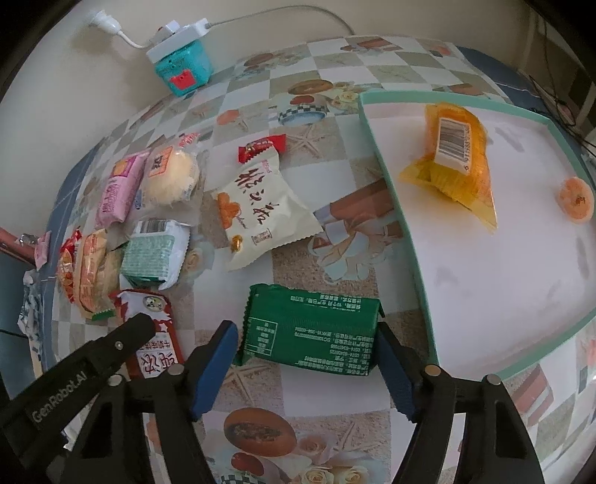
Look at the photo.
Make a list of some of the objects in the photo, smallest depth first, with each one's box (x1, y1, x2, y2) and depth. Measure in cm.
- yellow snack package: [399, 103, 497, 231]; 10.6 cm
- red snack package: [111, 289, 184, 378]; 12.9 cm
- cream snack package: [212, 147, 322, 270]; 14.8 cm
- green and white package: [120, 219, 190, 290]; 15.0 cm
- wrapped bread: [143, 146, 200, 206]; 15.7 cm
- red snack package: [238, 134, 286, 164]; 17.5 cm
- pink snack package: [95, 150, 150, 228]; 19.8 cm

